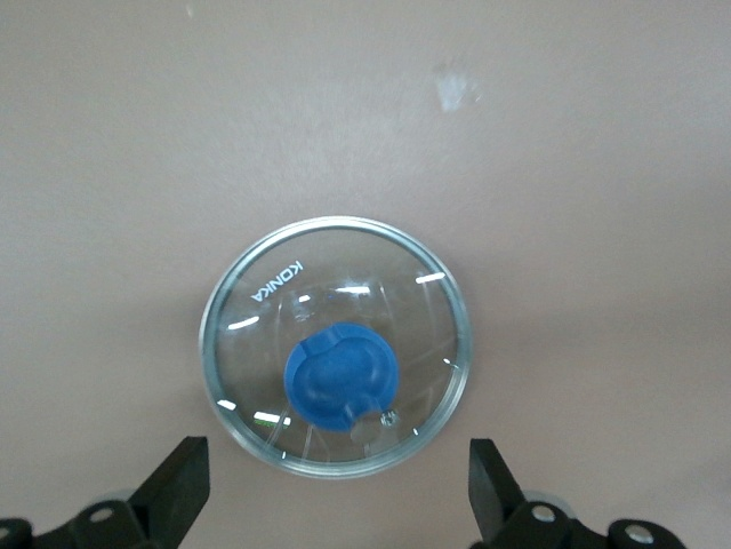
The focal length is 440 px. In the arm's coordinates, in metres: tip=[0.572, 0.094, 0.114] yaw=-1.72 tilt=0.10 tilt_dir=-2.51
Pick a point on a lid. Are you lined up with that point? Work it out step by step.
Lid: at (336, 336)
Spot straight below the gripper: (340, 374)
Gap right in the image ~ -0.002 m
Gap up in the image ~ 0.020 m
Image right, in the arm's axes = (cos(yaw), sin(yaw)) = (cos(-1.72), sin(-1.72)) = (-0.149, -0.989)
Image up, in the arm's axes = (-sin(yaw), cos(yaw)) = (0.989, -0.149)
Move = gap right * image right + gap up * image up = -0.002 * (-0.149, -0.989) + 0.020 * (0.989, -0.149) = (0.020, -0.001) m
Goal = tip + move = (0.572, 0.094) + (0.020, -0.001) = (0.592, 0.093) m
Length of the move = sqrt(0.020**2 + (-0.001)**2) = 0.02002 m
Lined up (within 0.02 m)? 0.02002 >= 0.02, so no
